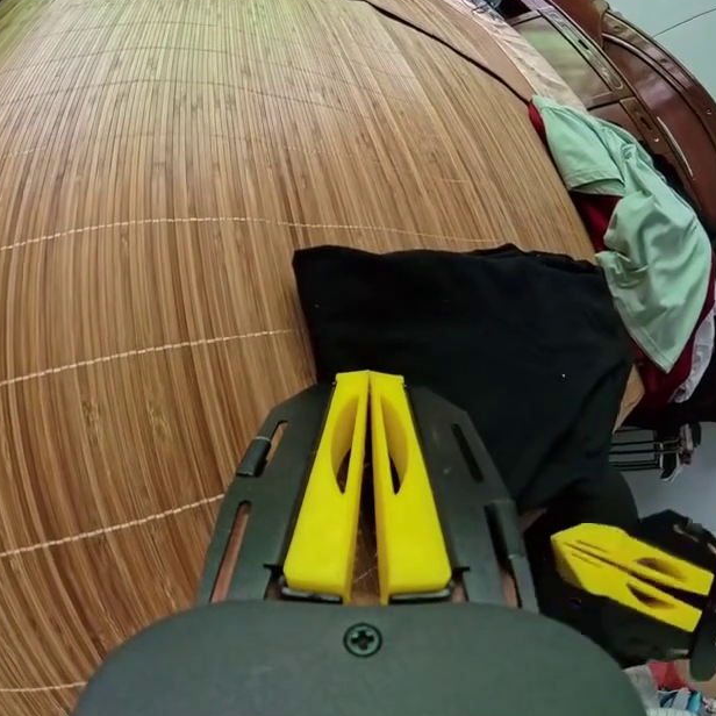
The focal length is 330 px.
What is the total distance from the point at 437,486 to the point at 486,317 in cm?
18.4

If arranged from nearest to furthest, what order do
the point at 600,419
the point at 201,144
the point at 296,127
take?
the point at 201,144 < the point at 296,127 < the point at 600,419

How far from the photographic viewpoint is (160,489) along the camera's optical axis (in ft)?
0.35

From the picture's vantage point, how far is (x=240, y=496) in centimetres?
7.3

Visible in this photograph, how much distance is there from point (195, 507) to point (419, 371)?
0.452 feet

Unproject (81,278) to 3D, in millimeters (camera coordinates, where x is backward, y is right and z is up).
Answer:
(-109, -118, 36)

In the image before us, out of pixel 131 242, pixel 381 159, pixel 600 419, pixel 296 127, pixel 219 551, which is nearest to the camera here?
pixel 219 551

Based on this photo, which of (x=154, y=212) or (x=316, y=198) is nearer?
(x=154, y=212)

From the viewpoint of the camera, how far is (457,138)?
1.012 feet

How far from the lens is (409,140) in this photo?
25.8cm

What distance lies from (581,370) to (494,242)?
0.15 meters

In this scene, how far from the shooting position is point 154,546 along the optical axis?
99mm

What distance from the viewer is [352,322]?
0.17 m

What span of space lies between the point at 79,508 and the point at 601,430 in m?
0.39

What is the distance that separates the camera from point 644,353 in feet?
1.46

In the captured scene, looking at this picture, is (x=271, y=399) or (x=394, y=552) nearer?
(x=394, y=552)

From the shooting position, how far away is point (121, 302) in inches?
4.58

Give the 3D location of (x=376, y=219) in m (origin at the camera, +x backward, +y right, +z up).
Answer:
(-0.207, 0.012, 0.092)

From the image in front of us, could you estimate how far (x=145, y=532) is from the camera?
0.326ft

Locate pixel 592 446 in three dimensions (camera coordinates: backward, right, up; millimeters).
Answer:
(-248, 215, -78)

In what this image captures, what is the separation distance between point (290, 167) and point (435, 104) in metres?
0.26

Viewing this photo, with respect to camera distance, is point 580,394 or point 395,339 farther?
point 580,394

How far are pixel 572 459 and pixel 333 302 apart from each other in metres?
0.23
